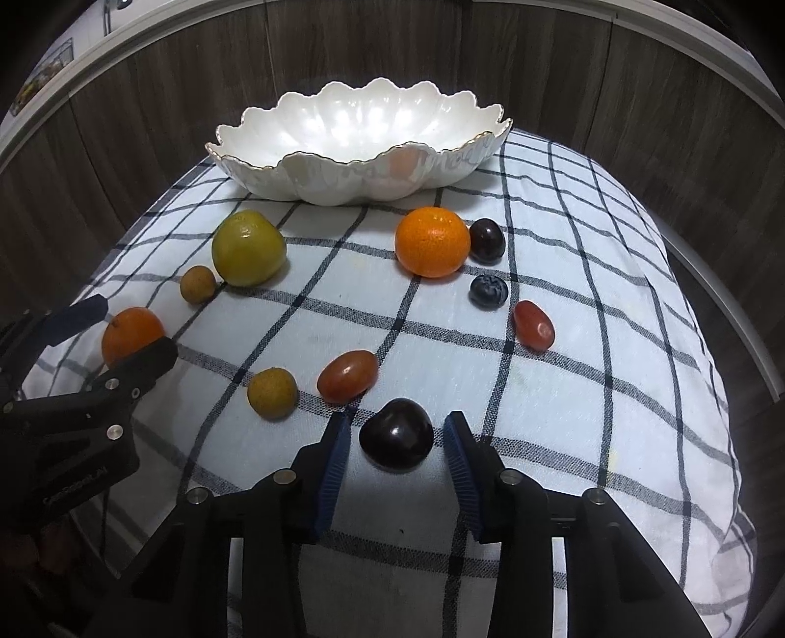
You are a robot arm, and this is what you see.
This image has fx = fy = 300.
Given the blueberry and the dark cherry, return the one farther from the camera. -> The blueberry.
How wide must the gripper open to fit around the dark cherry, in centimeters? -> 2.8 cm.
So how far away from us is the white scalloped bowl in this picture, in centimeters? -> 16.1 cm.
